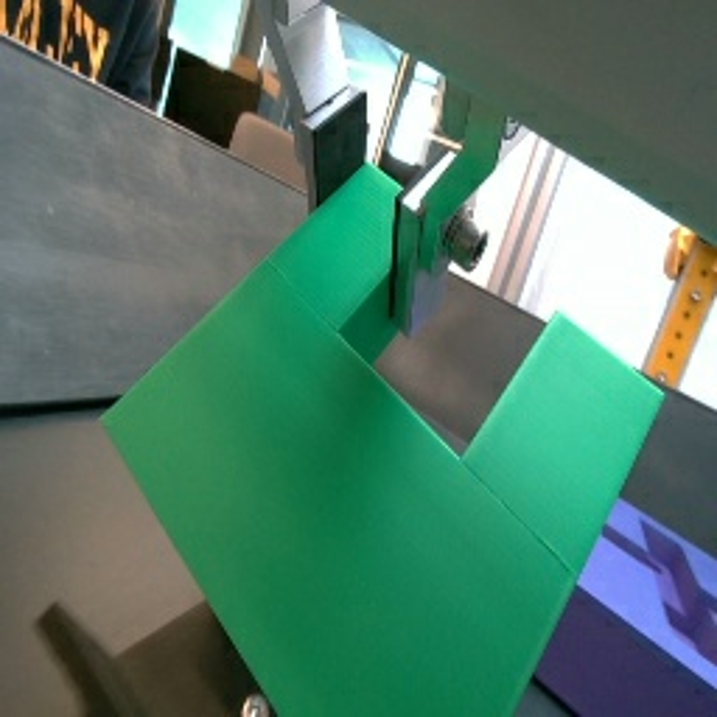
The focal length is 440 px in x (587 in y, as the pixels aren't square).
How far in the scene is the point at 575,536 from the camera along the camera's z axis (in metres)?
0.095

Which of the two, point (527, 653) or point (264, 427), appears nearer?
point (527, 653)

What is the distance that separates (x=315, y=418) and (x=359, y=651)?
0.040m

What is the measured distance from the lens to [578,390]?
0.110 meters

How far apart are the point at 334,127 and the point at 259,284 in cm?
4.2

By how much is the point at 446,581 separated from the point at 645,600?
241mm

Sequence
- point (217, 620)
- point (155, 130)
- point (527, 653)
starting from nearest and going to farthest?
point (527, 653), point (217, 620), point (155, 130)

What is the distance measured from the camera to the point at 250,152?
1.777 meters

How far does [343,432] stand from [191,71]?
2689mm

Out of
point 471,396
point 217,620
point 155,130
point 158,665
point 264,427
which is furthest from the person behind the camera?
point 471,396

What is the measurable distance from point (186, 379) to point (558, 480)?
0.094m

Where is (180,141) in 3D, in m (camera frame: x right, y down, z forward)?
(-0.166, -0.159, 0.424)

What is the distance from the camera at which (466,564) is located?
0.093 metres

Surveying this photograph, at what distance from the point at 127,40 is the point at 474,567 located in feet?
2.624

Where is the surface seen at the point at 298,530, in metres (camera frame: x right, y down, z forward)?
(-0.012, 0.029, 0.097)

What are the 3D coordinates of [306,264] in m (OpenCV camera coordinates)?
(-0.013, -0.021, 0.130)

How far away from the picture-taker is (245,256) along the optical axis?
1.504ft

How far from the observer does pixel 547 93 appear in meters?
0.066

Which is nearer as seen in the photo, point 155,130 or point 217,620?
point 217,620

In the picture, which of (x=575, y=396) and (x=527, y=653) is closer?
(x=527, y=653)

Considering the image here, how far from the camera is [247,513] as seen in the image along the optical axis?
0.325ft

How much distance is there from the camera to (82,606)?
177 millimetres

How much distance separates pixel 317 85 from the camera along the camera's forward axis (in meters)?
0.128
